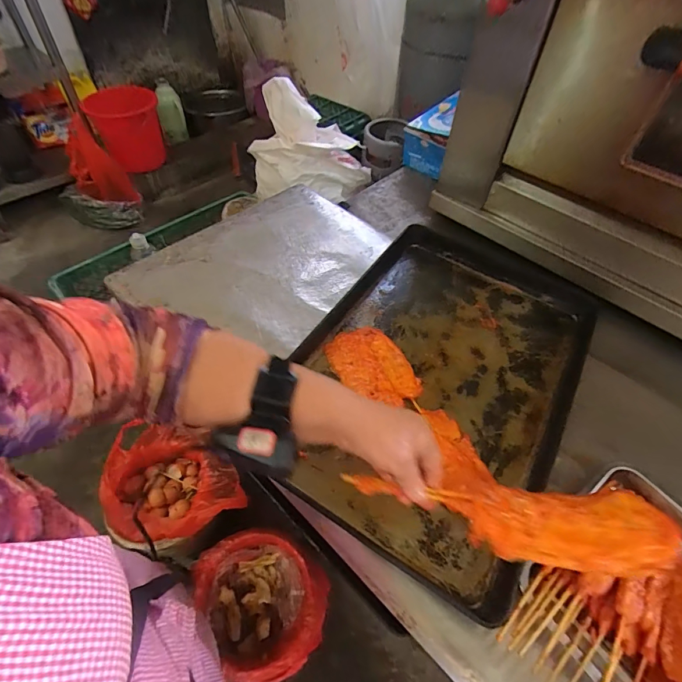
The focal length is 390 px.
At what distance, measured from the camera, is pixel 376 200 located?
105.2 centimetres

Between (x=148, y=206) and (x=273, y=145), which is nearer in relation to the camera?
(x=273, y=145)

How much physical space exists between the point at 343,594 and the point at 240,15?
8.531ft

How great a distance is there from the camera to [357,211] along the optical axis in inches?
39.97

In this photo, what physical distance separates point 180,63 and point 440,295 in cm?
227.5

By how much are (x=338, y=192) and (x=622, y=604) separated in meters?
1.076

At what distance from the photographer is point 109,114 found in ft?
5.268

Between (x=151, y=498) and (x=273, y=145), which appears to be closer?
(x=151, y=498)

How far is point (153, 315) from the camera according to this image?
1.099ft

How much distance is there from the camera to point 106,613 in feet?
0.696

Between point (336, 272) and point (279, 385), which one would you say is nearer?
point (279, 385)

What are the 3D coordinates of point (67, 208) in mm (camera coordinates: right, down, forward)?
(-1282, -621, 1839)

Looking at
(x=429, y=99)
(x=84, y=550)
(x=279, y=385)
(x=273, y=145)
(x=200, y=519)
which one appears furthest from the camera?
(x=429, y=99)

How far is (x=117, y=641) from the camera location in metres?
0.214

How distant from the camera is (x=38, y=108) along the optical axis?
1802mm

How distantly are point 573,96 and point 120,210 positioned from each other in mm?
1905

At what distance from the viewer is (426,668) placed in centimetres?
99.9

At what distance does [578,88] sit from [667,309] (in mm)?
460

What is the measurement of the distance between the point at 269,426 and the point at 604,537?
287 mm

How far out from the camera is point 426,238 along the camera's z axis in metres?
0.856

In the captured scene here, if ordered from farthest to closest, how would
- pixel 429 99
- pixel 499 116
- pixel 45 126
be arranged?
pixel 45 126 > pixel 429 99 > pixel 499 116

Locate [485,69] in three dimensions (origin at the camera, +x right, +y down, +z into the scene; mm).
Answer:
(275, -518, 748)

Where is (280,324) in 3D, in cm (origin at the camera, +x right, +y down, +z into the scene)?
(-11.3, -3.1, 73.1)
